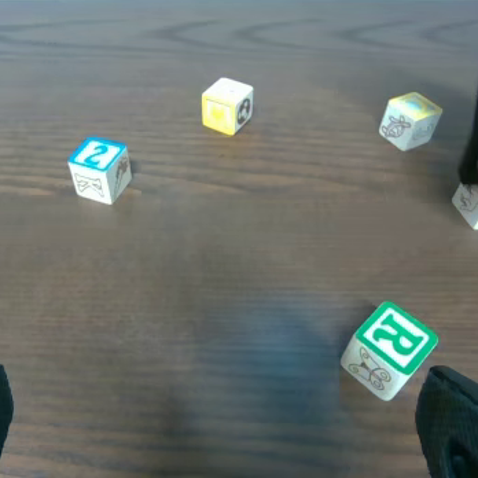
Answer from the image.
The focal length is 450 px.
[request] How much approach distance remains between the fingertips and the pale block near column 99, row 162 in inches?
[reply] 8.1 inches
[request] how much do we shift the wrist sideways to center the fingers on the pale block near column 99, row 162
Measure in inches.
[reply] left by 2.8 inches
